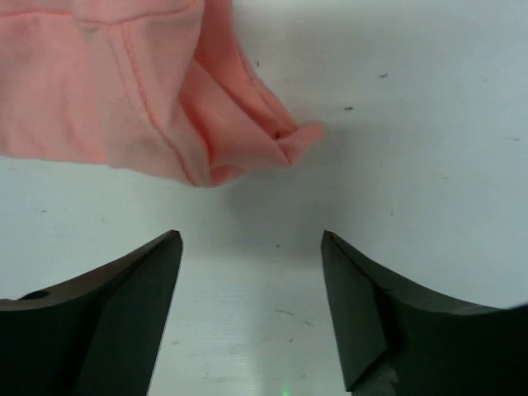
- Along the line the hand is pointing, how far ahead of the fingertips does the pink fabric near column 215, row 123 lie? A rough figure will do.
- 0.03 meters
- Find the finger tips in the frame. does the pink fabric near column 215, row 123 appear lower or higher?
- higher
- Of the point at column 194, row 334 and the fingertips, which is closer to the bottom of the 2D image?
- the point at column 194, row 334
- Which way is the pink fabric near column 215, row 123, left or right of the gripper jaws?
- left
